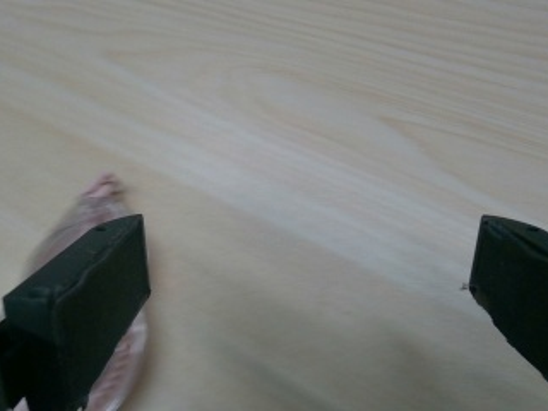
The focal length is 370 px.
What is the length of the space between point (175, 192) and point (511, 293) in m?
0.122

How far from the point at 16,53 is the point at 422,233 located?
242 millimetres

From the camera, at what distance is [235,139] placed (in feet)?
0.550

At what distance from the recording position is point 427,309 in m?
0.122

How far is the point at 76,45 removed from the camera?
0.216 metres

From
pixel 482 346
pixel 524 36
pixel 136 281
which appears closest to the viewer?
pixel 136 281

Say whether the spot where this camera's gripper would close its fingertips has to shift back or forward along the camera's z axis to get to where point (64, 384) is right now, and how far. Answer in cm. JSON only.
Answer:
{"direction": "back", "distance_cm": 5.3}

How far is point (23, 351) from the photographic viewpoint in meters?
0.058

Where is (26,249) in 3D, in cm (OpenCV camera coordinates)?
(-9.9, 1.7, 14.8)

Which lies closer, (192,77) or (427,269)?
(427,269)

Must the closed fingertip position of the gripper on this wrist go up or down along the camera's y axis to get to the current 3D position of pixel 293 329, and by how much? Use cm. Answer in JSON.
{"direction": "down", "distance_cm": 3.5}

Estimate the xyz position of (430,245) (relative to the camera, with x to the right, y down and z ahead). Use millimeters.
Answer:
(56, 14, 133)

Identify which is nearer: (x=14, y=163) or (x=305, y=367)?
(x=305, y=367)

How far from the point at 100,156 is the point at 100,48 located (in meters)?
0.082

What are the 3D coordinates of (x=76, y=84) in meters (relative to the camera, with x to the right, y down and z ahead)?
(-0.105, -0.064, 0.197)

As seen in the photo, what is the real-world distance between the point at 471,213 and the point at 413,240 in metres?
0.026

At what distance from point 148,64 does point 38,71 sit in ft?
0.208

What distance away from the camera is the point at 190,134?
6.76 inches

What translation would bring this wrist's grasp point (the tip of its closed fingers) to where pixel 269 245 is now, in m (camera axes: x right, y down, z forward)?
(-0.011, 0.009, 0.027)

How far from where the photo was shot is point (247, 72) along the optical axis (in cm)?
19.0

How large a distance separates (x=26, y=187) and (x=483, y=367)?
0.190 m

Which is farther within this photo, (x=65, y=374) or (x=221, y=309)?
(x=221, y=309)

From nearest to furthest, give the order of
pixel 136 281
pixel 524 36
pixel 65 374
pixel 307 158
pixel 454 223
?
pixel 65 374
pixel 136 281
pixel 454 223
pixel 307 158
pixel 524 36

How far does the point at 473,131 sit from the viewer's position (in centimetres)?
15.8

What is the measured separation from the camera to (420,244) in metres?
0.134

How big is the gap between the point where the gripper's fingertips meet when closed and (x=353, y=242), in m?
0.032

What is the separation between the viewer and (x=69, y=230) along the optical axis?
0.482 feet
